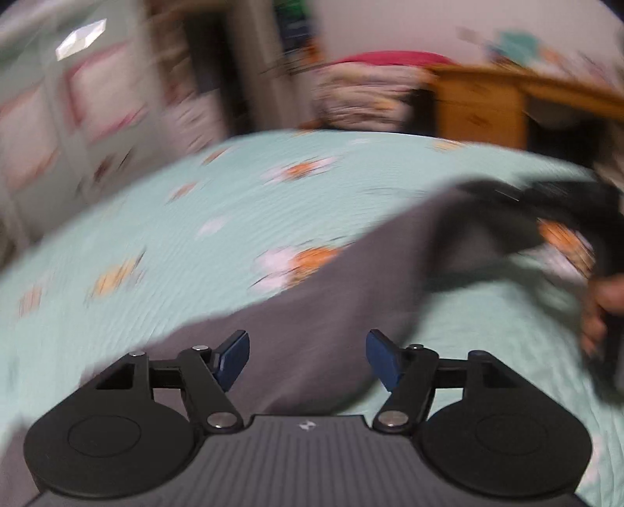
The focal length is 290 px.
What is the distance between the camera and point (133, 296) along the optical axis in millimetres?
365

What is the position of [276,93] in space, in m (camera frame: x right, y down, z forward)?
(-0.272, -1.529, 2.270)

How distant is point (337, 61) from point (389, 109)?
48.6 cm

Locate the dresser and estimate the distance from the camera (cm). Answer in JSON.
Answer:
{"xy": [480, 114], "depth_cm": 96.2}

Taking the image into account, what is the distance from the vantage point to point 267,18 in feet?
5.779

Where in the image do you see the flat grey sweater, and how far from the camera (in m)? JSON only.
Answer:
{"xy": [312, 312], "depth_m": 0.209}

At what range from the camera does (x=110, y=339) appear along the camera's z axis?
0.297 m

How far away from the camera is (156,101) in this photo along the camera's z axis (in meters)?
1.650

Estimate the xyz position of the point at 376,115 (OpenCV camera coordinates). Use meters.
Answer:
(0.331, -0.714, 1.241)

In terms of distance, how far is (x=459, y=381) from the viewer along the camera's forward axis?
83 mm

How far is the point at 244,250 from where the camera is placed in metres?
0.399

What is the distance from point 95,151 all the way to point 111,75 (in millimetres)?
559

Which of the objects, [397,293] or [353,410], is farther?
[397,293]

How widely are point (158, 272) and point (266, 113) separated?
8.959 feet

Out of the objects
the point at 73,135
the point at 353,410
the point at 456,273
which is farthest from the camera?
the point at 73,135

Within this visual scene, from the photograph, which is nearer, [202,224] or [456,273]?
[456,273]

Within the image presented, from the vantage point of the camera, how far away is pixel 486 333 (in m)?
0.204

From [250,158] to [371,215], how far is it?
57.8cm

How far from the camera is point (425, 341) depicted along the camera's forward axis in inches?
8.51

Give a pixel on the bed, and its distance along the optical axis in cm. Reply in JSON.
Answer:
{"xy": [155, 253], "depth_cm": 46.3}
